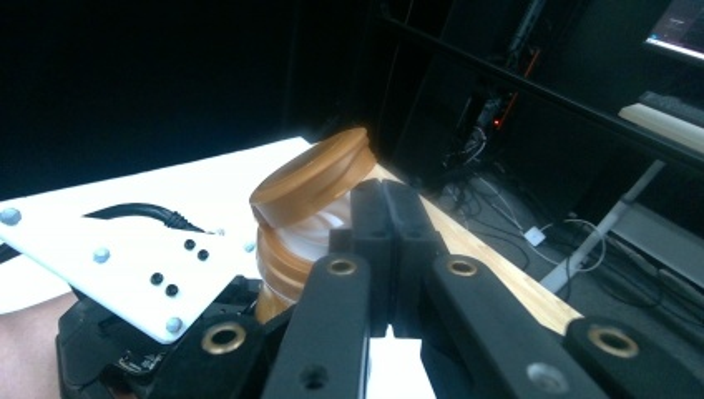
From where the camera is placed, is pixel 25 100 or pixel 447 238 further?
pixel 25 100

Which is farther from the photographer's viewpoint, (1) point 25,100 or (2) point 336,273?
(1) point 25,100

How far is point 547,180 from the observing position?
5.488 feet

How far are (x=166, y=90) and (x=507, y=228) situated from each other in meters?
1.511

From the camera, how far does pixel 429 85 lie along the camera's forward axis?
139.5 centimetres

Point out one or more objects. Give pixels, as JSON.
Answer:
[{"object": "lid", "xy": [312, 177]}]

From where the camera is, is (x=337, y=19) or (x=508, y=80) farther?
(x=337, y=19)

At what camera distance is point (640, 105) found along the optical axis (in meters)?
1.022

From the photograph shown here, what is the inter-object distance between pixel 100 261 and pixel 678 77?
5.792 feet

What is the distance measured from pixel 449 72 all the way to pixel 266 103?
69.5cm

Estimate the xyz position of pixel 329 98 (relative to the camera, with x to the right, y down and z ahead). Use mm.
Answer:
(-84, -387, 1397)

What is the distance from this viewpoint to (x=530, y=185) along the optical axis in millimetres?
1765

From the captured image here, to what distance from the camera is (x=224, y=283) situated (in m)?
0.151

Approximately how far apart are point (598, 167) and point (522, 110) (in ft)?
1.573

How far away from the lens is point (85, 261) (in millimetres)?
121

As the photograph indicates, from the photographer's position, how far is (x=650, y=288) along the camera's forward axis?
1610 mm

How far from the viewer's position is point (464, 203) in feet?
5.938

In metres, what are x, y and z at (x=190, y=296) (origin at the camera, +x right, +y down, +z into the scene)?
(-0.062, 0.037, 0.138)
